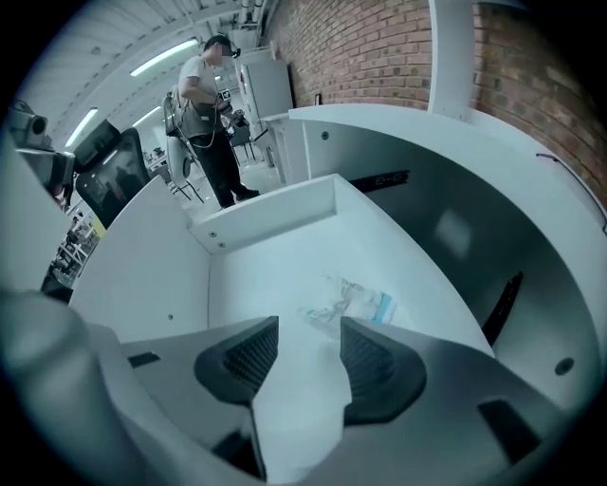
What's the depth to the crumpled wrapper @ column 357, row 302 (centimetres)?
16.7 centimetres
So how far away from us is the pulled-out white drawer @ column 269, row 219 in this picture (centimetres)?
26.9 centimetres
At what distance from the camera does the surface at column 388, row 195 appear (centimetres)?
34.8 centimetres
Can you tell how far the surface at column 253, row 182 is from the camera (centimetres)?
183.0 centimetres
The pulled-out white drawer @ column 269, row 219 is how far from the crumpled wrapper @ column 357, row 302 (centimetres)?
20.7 centimetres
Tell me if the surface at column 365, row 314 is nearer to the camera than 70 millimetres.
No
